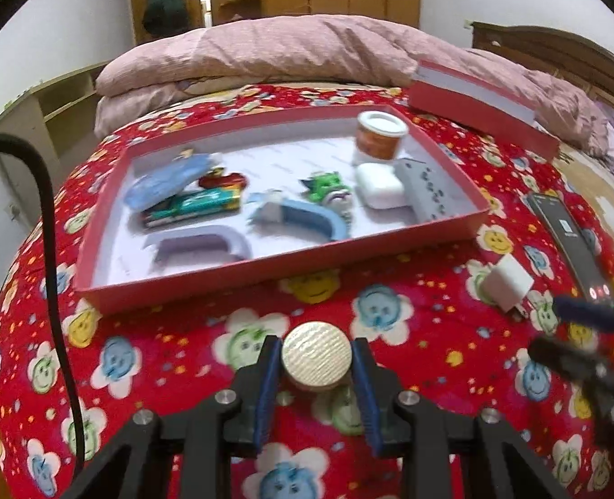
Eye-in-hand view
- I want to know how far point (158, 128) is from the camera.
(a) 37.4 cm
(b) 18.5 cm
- a
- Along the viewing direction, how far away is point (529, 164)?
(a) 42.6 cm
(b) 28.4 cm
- b
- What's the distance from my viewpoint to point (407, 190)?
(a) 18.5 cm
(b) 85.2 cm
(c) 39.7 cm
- a
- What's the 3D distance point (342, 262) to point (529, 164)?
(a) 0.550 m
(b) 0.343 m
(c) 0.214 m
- b
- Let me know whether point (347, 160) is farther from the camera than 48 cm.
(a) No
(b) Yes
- a
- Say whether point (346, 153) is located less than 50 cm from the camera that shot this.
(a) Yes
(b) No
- a
